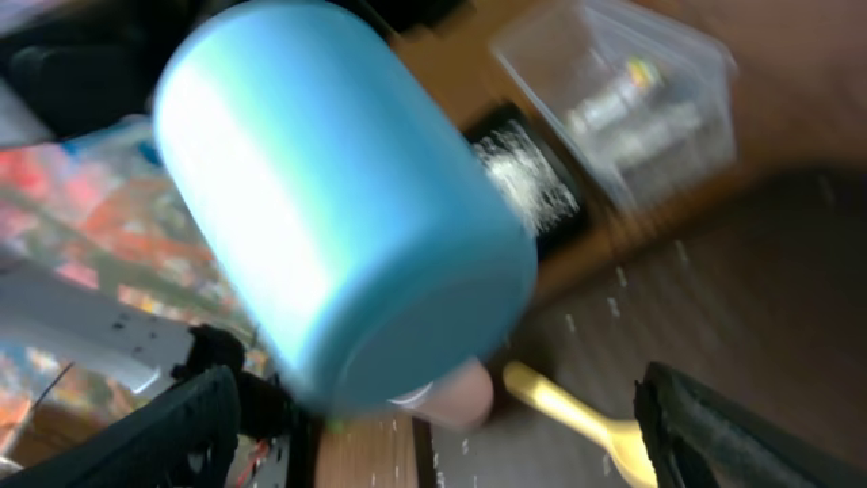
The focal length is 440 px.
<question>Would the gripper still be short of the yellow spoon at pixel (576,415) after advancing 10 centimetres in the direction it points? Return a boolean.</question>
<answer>True</answer>
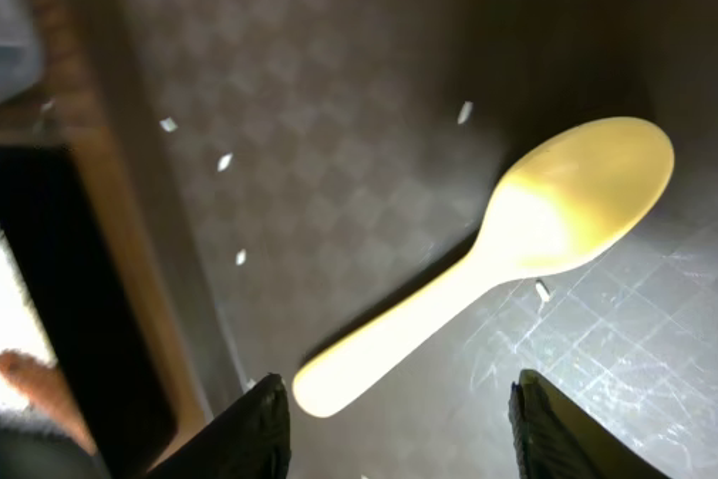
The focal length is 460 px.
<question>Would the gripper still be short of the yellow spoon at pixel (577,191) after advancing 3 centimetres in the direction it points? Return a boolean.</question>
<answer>True</answer>
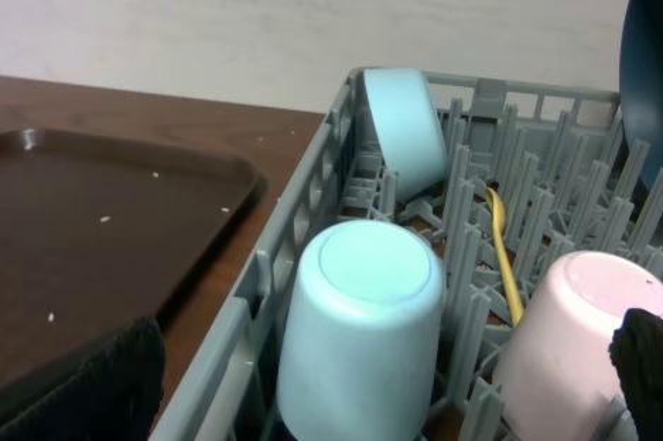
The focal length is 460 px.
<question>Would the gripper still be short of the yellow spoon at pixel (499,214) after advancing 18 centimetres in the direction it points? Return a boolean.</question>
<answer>True</answer>
